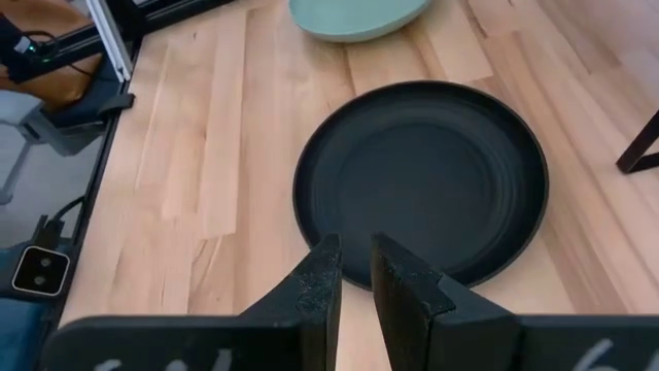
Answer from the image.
The spot at pixel (463, 40) sits 14 in from the camera.
Going straight from the black plate at pixel (422, 176) to the spot at pixel (318, 66) covers 8 in.
The estimated distance from the spot at pixel (257, 292) to the spot at pixel (283, 109) is 8 in.
Seen from the camera, the spot at pixel (237, 132) lies further off than the black plate at pixel (422, 176) by about 4 in.
